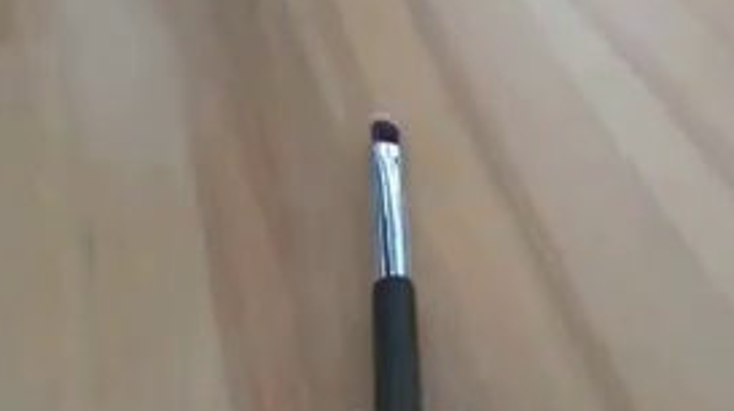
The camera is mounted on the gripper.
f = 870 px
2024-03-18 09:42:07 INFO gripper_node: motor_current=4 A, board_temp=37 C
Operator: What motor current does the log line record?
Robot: The log line records a motor current of 4 A.
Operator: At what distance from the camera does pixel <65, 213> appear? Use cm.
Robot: 14.3
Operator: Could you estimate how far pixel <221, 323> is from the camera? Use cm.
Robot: 12.8
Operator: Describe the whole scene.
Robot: A single slim brush lies on a wood-grain surface, with its tip pointing away from the camera and its handle running out of the bottom of the view. The surface has bands of lighter and darker brown, and nothing else is resting on it. The image is a little blurry.
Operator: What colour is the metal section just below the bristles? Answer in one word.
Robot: Silver
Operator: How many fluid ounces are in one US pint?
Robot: 16 fluid ounces
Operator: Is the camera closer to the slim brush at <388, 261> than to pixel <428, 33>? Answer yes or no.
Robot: yes
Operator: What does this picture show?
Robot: It shows a thin brush with a dark handle, a shiny metal collar and a short dark tip, lying on a wooden surface.
